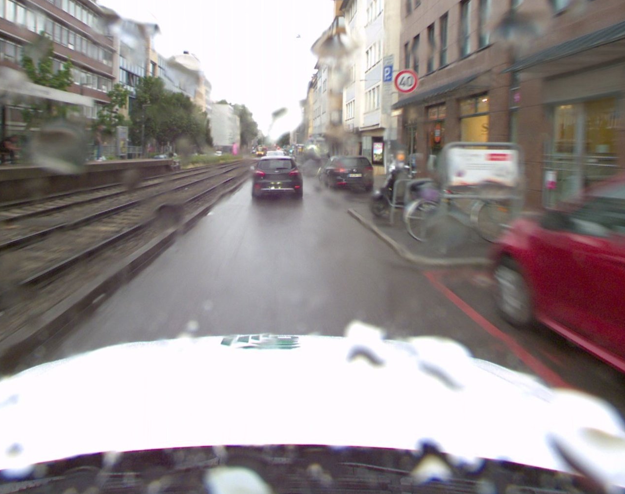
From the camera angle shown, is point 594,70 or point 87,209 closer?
point 594,70

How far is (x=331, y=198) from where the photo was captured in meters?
15.8

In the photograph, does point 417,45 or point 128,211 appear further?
point 417,45

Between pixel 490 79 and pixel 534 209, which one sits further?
pixel 490 79

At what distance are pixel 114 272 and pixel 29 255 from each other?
268 cm

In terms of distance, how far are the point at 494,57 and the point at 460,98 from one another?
9.73 feet

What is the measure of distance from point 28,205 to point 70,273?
8838 millimetres

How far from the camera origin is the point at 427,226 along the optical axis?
8116 millimetres

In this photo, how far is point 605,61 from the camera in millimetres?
9303

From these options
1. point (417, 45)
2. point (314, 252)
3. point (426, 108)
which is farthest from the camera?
point (417, 45)

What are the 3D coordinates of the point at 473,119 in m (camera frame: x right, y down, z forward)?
(5.67, -4.54, 17.27)

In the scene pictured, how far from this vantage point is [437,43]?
18.2 m

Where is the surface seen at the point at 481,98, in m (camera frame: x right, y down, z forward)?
(5.90, -5.25, 17.08)

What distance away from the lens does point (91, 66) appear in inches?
1772

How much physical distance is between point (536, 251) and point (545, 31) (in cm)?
915

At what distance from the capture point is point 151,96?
55641 mm

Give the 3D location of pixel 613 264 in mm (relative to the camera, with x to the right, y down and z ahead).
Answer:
(1837, 63, 3281)

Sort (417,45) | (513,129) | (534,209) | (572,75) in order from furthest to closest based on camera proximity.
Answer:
(417,45) > (513,129) > (572,75) > (534,209)

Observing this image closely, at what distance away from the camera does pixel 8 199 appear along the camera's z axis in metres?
14.3

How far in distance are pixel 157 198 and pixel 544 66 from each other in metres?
12.1

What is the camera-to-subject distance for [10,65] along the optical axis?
3002 cm

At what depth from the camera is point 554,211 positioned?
3949 millimetres

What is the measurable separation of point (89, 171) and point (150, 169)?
34.8 feet
